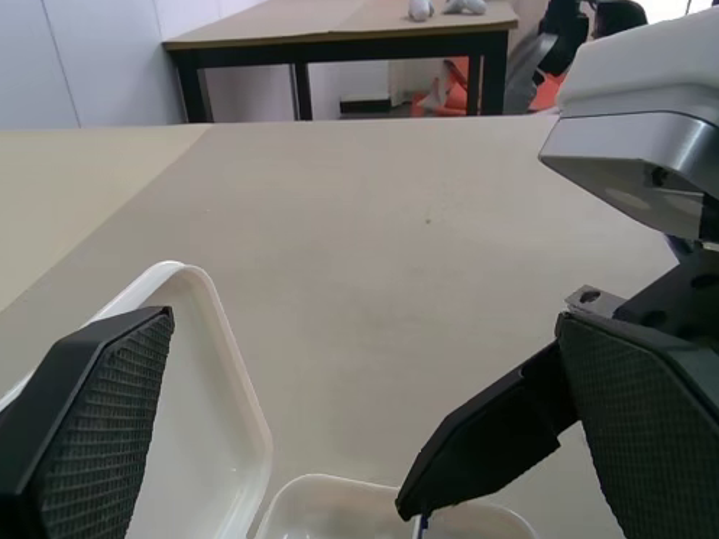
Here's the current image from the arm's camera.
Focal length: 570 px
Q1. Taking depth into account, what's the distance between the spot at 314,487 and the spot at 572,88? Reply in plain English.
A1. Taking depth into account, the spot at 314,487 and the spot at 572,88 are 14.9 centimeters apart.

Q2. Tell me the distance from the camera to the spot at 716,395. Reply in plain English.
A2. In this image, the depth of the spot at 716,395 is roughly 6.7 centimeters.

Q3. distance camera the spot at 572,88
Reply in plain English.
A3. The spot at 572,88 lies at roughly 12.9 centimeters from the camera.

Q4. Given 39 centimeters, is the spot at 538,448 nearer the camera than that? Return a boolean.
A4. True

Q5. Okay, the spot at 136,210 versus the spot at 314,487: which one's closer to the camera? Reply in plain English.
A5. Between the spot at 136,210 and the spot at 314,487, the one more in the foreground is the spot at 314,487.

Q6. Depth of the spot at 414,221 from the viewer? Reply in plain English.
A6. Measured from the camera, the spot at 414,221 is 40.4 centimeters away.

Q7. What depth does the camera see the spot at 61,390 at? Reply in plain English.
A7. From where the picture was taken, the spot at 61,390 is about 6.4 centimeters away.

